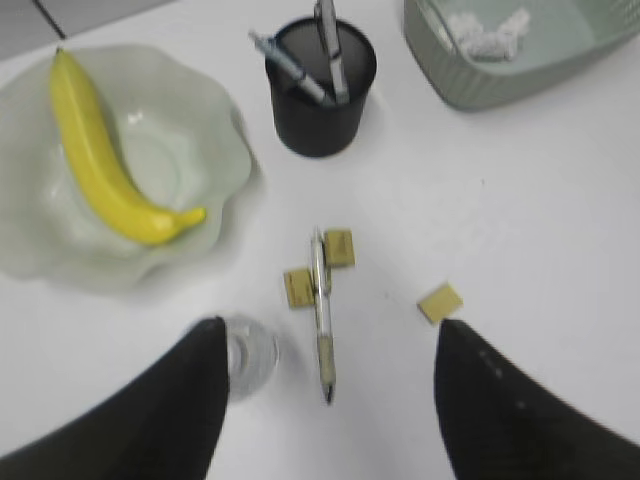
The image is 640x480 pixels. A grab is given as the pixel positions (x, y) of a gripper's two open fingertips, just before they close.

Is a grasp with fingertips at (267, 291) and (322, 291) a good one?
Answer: No

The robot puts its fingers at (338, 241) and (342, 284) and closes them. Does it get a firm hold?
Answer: No

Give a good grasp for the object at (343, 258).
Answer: [[311, 250], [364, 246]]

